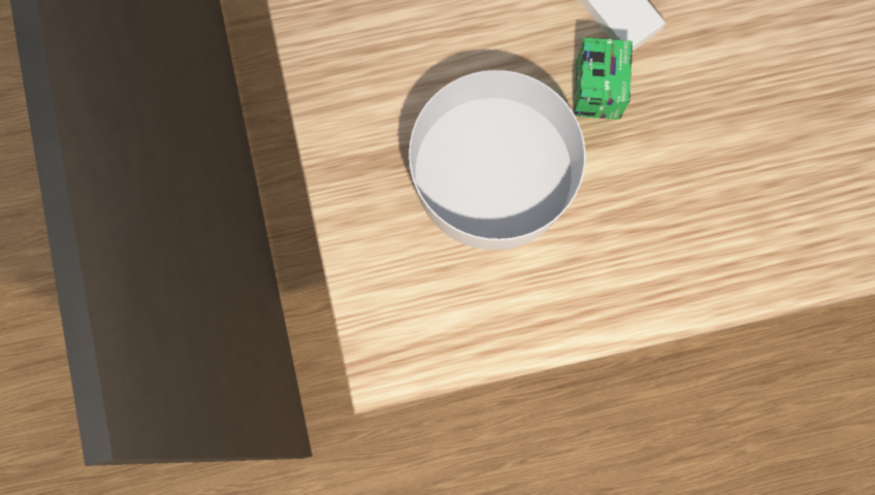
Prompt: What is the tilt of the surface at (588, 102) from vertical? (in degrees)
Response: 1

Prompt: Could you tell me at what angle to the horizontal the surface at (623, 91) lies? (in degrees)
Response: 0

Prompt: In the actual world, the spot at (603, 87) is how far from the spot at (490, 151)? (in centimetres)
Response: 14

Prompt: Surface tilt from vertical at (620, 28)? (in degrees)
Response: 89

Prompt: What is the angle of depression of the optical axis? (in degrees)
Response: 79

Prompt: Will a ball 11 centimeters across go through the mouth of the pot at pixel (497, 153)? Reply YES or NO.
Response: YES.

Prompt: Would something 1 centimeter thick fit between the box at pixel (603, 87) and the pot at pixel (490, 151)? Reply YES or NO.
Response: YES.

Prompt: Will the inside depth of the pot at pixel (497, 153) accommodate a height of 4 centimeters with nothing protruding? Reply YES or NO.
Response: YES.

